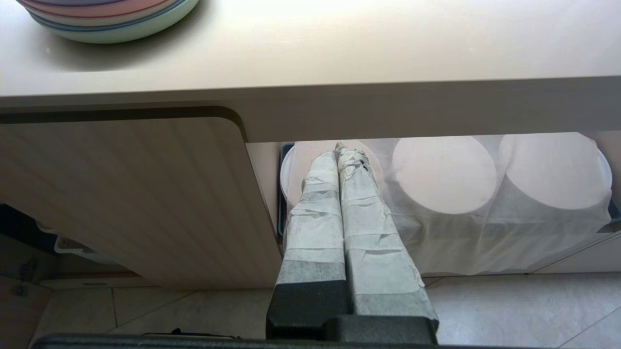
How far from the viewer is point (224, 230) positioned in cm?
60.0

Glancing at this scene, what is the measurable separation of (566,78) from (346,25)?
9.03 inches

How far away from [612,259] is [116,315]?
5.311ft

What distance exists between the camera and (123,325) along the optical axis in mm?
1027

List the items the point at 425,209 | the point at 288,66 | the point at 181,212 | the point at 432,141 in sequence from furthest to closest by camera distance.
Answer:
the point at 432,141
the point at 425,209
the point at 181,212
the point at 288,66

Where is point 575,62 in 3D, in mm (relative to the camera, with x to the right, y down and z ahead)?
(271, -117, 312)

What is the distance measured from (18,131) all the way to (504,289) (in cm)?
128.4

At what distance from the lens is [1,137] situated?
34.3cm

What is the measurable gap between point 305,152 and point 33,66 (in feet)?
1.722

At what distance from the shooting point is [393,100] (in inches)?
12.72

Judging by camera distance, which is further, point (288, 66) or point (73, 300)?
point (73, 300)

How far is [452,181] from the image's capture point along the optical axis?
0.711m

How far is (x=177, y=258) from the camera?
0.752 metres

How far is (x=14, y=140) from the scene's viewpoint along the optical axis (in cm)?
34.9

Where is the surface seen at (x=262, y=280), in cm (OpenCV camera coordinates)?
(-15.0, 31.7, 95.2)

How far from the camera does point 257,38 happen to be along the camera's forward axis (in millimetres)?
334

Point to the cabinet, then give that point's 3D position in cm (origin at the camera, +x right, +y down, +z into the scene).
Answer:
(122, 194), at (-28.4, 2.6, 46.4)

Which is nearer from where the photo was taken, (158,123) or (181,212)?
(158,123)
